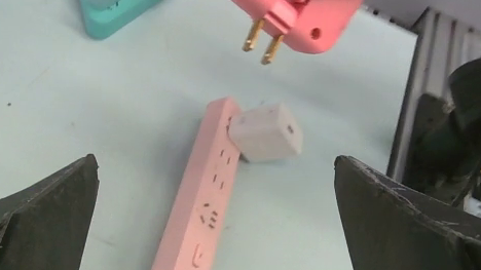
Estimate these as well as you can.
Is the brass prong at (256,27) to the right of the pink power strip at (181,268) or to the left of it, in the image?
Right.
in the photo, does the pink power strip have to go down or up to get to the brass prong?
Up.
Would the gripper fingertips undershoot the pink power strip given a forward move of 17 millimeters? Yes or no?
Yes.
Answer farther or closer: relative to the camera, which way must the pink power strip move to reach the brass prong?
Closer.
